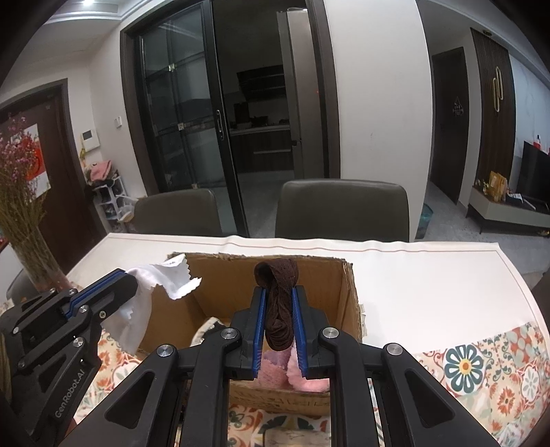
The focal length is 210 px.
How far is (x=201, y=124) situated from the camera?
1290mm

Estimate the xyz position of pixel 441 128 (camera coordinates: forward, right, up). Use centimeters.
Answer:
(210.5, 240.2, 159.9)

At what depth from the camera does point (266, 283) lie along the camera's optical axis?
4.88 inches

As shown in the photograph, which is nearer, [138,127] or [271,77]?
[138,127]

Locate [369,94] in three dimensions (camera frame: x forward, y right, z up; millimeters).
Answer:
(896, 501, 785)

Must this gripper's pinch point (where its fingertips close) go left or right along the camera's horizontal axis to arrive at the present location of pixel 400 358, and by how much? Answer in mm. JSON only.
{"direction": "right", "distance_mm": 43}

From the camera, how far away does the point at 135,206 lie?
651 millimetres

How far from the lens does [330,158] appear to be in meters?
1.172

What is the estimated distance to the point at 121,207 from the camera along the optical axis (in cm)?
149.8

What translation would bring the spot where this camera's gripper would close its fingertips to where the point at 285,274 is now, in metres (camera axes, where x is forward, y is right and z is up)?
(-0.010, 0.003, 0.015)

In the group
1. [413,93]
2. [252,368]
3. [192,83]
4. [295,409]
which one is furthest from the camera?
[192,83]

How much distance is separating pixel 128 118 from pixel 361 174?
5.951 feet

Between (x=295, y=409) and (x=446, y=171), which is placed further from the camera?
(x=446, y=171)

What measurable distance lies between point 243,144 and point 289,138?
0.752 meters

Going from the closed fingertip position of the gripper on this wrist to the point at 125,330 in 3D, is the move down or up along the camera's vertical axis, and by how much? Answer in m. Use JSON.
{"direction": "down", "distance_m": 0.033}

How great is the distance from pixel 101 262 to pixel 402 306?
861 millimetres

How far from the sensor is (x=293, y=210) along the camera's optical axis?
575 mm

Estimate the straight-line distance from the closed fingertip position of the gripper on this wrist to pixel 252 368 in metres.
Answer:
0.064

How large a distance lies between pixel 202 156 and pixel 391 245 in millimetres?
1441

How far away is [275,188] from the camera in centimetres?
282.4

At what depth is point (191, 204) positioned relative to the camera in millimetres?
617

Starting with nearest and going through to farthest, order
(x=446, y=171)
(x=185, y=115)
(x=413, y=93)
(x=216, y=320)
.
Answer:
1. (x=216, y=320)
2. (x=413, y=93)
3. (x=185, y=115)
4. (x=446, y=171)

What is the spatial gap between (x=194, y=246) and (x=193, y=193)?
0.173 meters

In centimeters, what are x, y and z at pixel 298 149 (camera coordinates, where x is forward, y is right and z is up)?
(142.2, 14.4, 62.5)

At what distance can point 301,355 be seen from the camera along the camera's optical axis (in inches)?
2.91

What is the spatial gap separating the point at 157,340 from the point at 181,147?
62.21 inches
